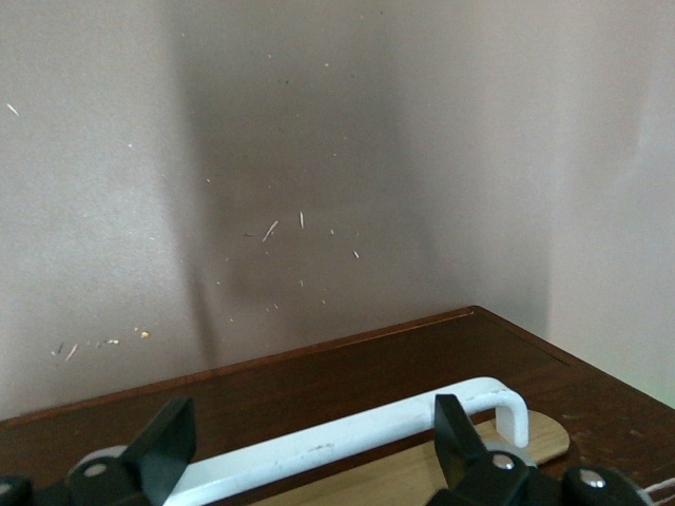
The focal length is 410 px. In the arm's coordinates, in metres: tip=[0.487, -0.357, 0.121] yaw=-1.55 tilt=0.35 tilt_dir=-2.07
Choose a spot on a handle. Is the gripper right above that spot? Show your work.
Handle: at (347, 438)
Spot straight below the gripper: (315, 412)
Gap right in the image ≈ 0.008 m
Gap up in the image ≈ -0.002 m
Image right, in the arm's axes = (cos(yaw), sin(yaw)) = (cos(-1.55), sin(-1.55)) = (0.021, -1.000)
Image up, in the arm's axes = (-sin(yaw), cos(yaw)) = (1.000, 0.021)
Move = gap right × image right + gap up × image up = 0.008 × (0.021, -1.000) + (-0.002) × (1.000, 0.021) = (-0.002, -0.008) m
New position = tip + move = (0.487, -0.357) + (-0.002, -0.008) = (0.485, -0.365) m
Distance to move = √((-0.002)² + (-0.008)²) = 0.008 m
Lined up (within 0.02 m)? 0.008 < 0.02, so yes
